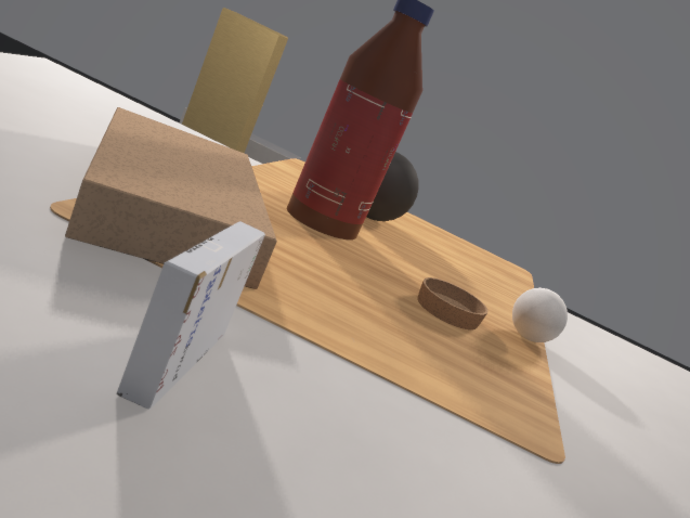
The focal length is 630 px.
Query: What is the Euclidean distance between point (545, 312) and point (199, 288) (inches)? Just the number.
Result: 12.4
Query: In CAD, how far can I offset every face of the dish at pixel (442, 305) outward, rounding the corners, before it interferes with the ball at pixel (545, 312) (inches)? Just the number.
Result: 1.0
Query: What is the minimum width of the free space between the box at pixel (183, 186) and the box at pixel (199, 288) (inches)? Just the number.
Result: 2.2
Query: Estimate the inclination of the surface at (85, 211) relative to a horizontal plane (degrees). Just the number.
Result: 90
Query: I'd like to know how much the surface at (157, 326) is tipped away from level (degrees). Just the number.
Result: 90
